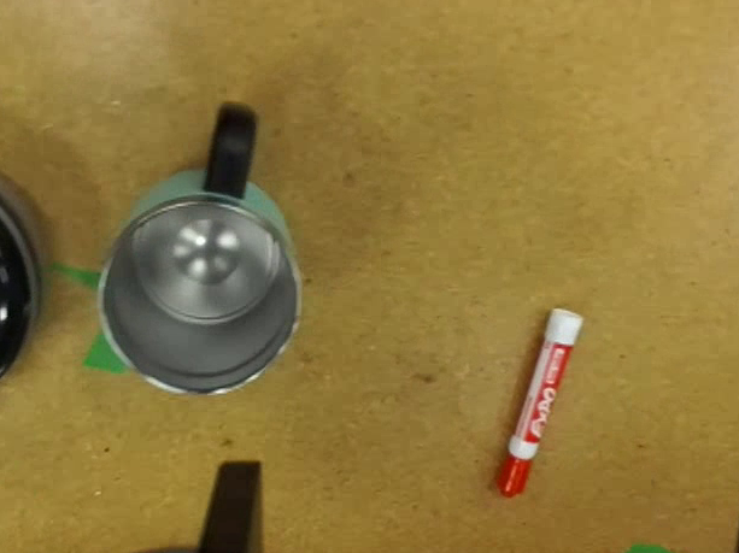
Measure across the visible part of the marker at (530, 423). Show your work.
True span ≈ 12.2 cm
Endpoints: (506, 496), (568, 310)
Span in the image = √((568 − 506)² + (496 − 310)²) = 196 px
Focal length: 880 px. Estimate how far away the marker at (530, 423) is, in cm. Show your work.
Depth = focal length × true span ÷ span in the image = 880 × 12.2 ÷ 196 = 54.8 cm
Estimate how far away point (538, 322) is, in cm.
52.4
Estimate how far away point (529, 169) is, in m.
0.492
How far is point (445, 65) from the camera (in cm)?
46.9
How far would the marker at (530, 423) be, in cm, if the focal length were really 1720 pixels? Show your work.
Depth = focal length × true span ÷ span in the image = 1720 × 12.2 ÷ 196 = 107.1 cm
